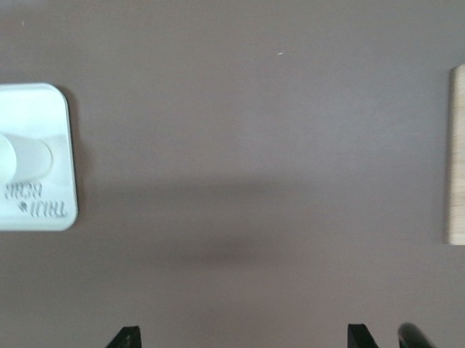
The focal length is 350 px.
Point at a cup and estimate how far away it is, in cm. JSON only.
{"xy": [8, 158], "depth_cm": 46.5}
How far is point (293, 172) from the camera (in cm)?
50.0
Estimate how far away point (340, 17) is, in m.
0.464
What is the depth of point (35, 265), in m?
0.566
